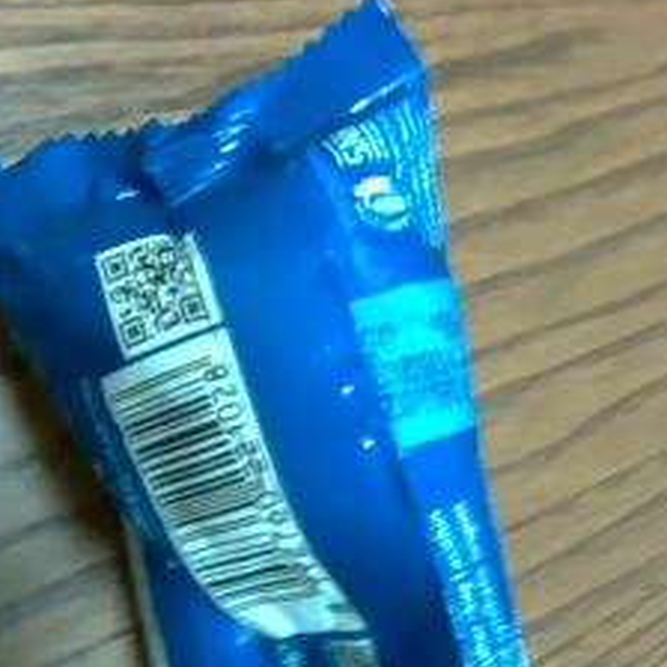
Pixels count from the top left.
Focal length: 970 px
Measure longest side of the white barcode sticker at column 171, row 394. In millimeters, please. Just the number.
34
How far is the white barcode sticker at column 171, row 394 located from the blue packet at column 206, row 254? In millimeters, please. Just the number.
15
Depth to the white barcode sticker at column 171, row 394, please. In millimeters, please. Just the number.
103
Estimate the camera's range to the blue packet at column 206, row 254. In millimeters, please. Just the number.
99
